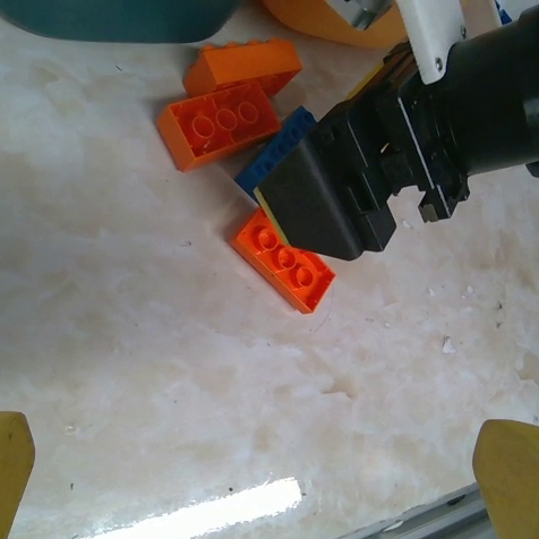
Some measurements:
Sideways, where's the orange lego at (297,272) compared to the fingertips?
0.025 m to the right
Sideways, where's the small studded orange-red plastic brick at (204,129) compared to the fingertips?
0.027 m to the left
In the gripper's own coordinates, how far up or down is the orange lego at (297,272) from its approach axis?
0.041 m down
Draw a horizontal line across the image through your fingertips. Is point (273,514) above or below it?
below
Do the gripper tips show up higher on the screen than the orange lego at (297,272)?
no
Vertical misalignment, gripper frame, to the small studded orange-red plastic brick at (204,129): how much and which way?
0.037 m up
